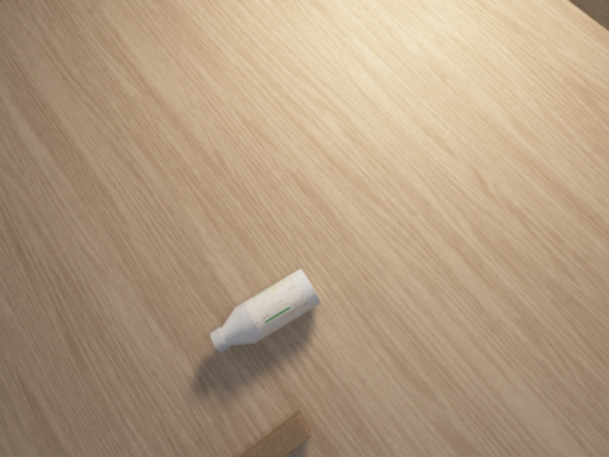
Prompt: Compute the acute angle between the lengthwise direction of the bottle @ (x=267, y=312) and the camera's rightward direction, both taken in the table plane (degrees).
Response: 31

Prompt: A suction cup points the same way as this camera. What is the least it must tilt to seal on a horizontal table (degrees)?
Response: 17

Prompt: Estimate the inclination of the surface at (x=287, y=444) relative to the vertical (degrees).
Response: 90

